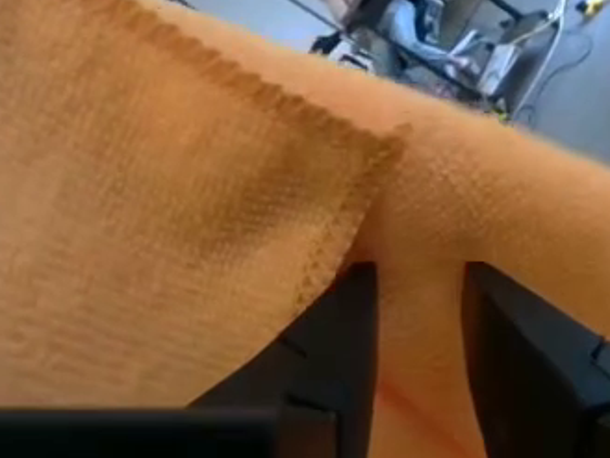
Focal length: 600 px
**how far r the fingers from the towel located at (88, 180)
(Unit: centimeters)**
Around 6.3 centimeters.

